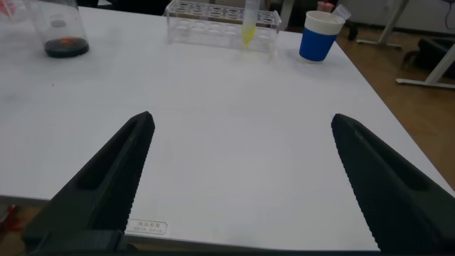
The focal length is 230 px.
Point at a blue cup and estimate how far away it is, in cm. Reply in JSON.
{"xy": [323, 24], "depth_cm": 44.3}
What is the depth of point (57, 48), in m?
0.41
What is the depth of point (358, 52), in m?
2.49
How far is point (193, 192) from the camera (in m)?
0.25
